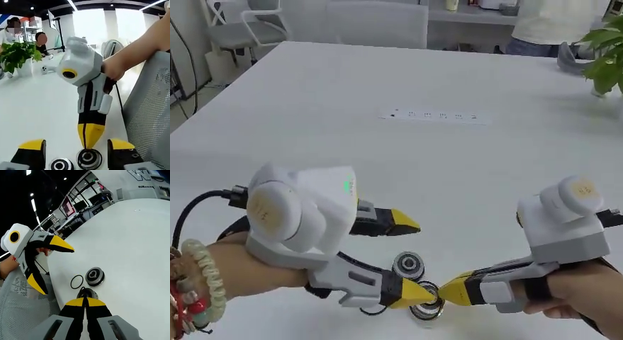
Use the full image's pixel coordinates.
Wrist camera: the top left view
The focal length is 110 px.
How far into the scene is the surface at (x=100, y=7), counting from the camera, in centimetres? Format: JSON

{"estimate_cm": 450.0}

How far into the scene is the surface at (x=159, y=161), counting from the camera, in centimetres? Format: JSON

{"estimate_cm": 12.0}

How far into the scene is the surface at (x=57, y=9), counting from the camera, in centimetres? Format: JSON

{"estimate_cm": 443.6}

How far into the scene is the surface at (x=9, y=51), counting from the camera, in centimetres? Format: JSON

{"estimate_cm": 61.6}

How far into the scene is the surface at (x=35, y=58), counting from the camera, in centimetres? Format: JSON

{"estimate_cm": 69.8}

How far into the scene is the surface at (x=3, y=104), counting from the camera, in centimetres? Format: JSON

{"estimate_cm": 37.7}

